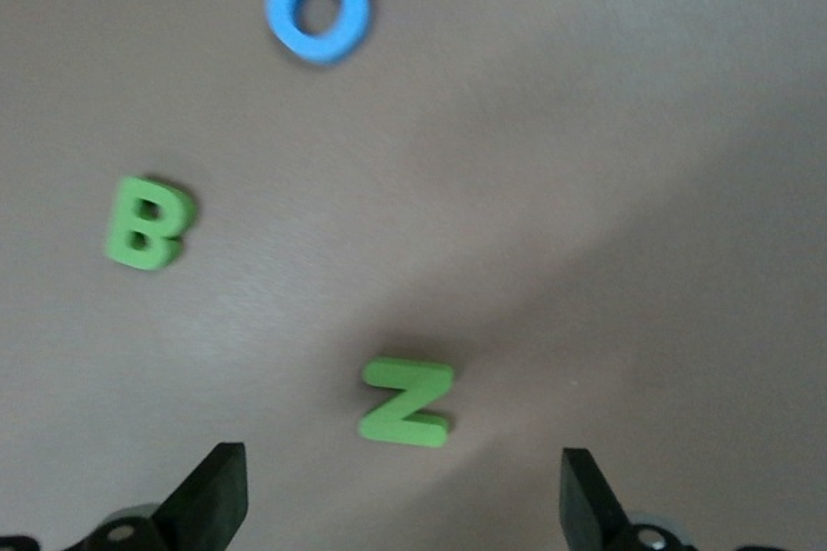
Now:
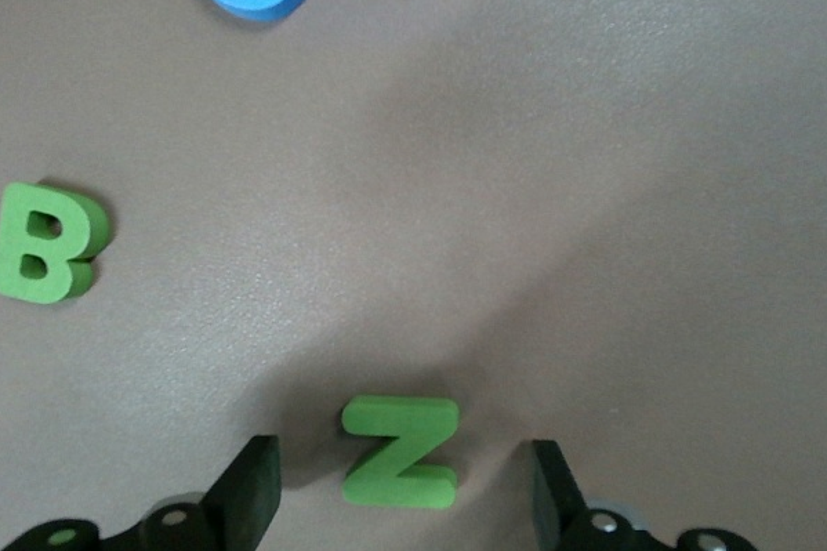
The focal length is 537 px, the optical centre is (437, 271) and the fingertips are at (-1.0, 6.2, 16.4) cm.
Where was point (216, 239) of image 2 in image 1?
[275, 228]
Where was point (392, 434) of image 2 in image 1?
[401, 387]
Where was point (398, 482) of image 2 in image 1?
[402, 424]
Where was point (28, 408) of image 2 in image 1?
[122, 349]
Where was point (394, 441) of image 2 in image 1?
[402, 393]
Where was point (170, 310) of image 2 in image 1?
[236, 280]
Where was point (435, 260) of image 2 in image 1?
[447, 256]
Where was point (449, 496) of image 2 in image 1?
[441, 438]
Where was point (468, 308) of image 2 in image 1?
[472, 295]
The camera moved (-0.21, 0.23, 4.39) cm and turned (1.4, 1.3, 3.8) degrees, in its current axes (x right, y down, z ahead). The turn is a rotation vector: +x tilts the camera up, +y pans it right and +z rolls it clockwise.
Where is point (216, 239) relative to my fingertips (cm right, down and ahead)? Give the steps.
Same point in image 1: (275, 228)
Lens distortion: small
Corrected for the turn = (275, 228) rotated by (-1.4, -1.3, -3.8) degrees = (260, 252)
Disparity in x = 260 − 216 = 44 px
Pixels from centre = 260 − 437 = -177 px
Depth = (focal length × move right − pixels from centre × move ahead) ÷ disparity = (537 × (-0.21) − (-177) × 4.39) ÷ 44 = (-112.77 − (-777.03)) ÷ 44 = 664.26 ÷ 44 = 15.1 cm
Right of the camera = (x − centre x) × depth ÷ focal length = (216 − 437) × 15.1 ÷ 537 = -6.2 cm
Down from the camera = (y − centre y) × depth ÷ focal length = (239 − 271) × 15.1 ÷ 537 = -0.9 cm
From the fingertips = (right, down, depth) − fingertips = (-6.2, -0.9, 15.1) − (-1.0, 6.2, 16.4) = (-5.2, -7.1, -1.3) cm
Between the fingers? no
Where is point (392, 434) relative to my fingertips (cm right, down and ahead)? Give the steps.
Same point in image 1: (401, 387)
Lens distortion: small
Corrected for the turn = (401, 387) rotated by (-1.4, -1.3, -3.8) degrees = (397, 404)
Disparity in y = 404 − 434 = -30 px
Pixels from centre = 404 − 271 = 133 px
Depth = (focal length × move down − pixels from centre × move ahead) ÷ disparity = (537 × 0.23 − 133 × 4.39) ÷ (-30) = (123.51 − 583.87) ÷ (-30) = -460.36 ÷ (-30) = 15.3 cm
Right of the camera = (x − centre x) × depth ÷ focal length = (392 − 437) × 15.3 ÷ 537 = -1.3 cm
Down from the camera = (y − centre y) × depth ÷ focal length = (434 − 271) × 15.3 ÷ 537 = 4.6 cm
From the fingertips = (right, down, depth) − fingertips = (-1.3, 4.6, 15.3) − (-1.0, 6.2, 16.4) = (-0.3, -1.6, -1.1) cm
Between the fingers? maybe
